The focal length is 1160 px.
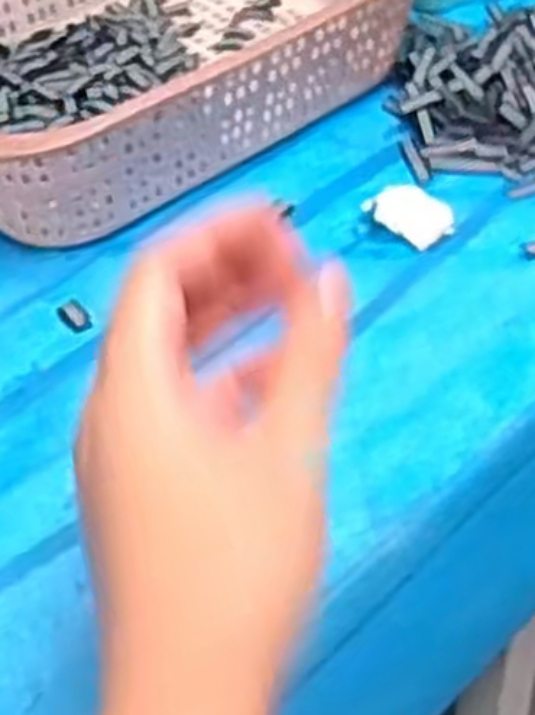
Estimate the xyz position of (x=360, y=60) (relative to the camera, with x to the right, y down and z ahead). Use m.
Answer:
(0.060, -0.190, 0.722)

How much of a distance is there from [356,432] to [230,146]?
0.208 m

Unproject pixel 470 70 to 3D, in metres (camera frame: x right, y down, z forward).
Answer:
(0.133, -0.187, 0.735)

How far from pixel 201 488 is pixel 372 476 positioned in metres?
0.244

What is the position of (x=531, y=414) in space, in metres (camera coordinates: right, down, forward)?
(0.131, 0.027, 0.583)

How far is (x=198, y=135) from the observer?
661 millimetres

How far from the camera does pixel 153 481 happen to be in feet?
1.061

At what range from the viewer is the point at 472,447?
569 mm

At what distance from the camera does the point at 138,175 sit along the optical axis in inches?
25.41

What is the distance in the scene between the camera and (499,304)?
2.047 ft

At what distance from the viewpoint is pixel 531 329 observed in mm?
613

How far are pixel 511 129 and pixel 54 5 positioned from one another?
1.113ft

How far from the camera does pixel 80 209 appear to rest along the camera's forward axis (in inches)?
24.99

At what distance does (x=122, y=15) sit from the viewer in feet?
2.687

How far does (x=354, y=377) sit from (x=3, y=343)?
0.187 meters

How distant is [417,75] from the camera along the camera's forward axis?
73.6 cm

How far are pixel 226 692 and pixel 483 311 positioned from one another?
0.354 metres
